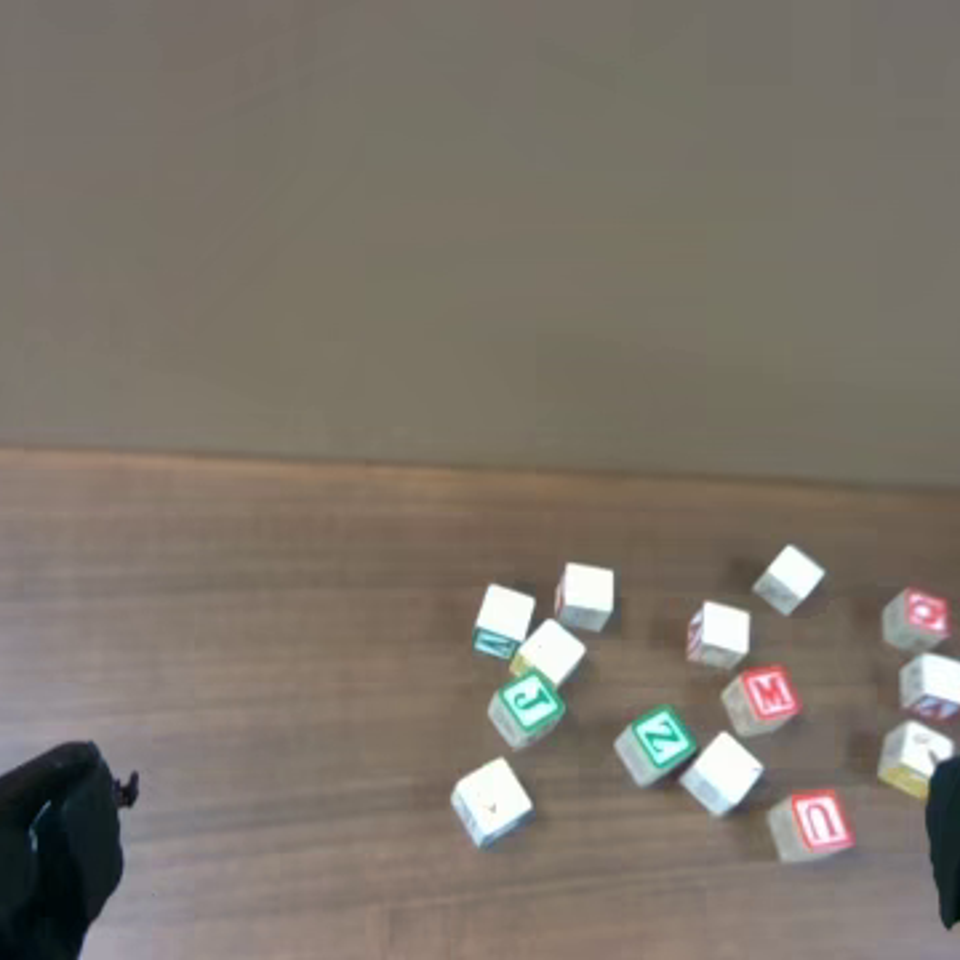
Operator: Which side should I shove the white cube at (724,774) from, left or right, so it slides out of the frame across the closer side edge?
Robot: left
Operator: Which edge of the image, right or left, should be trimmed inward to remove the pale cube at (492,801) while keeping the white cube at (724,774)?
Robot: left
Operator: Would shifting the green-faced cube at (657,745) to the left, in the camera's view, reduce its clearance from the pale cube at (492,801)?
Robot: yes
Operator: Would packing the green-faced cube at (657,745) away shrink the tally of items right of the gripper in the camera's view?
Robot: yes
